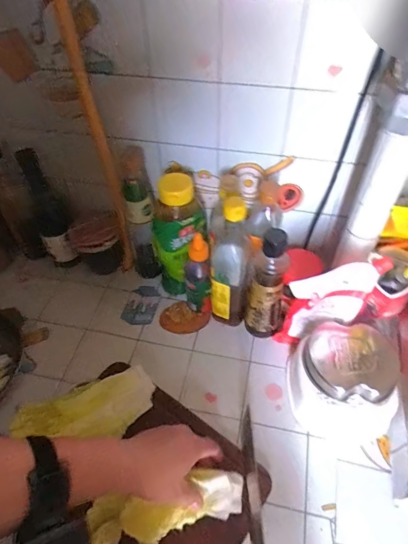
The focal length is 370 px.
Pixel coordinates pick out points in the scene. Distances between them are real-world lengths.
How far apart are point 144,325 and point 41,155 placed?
0.350m

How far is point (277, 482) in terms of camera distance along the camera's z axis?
508 mm

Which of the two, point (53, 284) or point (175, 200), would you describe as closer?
point (175, 200)

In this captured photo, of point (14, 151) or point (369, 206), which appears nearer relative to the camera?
point (369, 206)

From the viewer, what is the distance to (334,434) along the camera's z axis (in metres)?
0.543

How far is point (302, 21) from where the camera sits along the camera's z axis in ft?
1.458

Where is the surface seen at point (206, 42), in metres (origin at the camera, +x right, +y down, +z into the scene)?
(0.003, -0.331, 0.536)

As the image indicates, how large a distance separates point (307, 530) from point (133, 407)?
27.5cm

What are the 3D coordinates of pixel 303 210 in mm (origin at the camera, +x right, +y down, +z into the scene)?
(169, -105, 634)

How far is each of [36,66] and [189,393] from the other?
1.801 ft

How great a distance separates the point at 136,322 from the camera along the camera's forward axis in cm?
68.3

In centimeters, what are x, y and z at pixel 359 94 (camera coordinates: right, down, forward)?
(20.2, -23.1, 48.5)

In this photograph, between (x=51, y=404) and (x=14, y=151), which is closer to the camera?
(x=51, y=404)

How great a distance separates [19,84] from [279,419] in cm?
64.6

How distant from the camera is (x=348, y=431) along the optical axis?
21.49 inches

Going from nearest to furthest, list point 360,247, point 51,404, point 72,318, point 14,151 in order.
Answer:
point 51,404, point 360,247, point 14,151, point 72,318

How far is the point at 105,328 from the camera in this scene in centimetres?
67.4

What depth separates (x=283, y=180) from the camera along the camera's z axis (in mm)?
600

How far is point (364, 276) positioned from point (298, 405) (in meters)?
0.222

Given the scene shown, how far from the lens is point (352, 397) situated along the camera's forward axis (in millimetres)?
517

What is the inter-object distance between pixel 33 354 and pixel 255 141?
1.672ft

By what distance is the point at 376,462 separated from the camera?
52.0cm

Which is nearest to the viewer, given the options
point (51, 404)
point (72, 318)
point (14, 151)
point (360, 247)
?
point (51, 404)
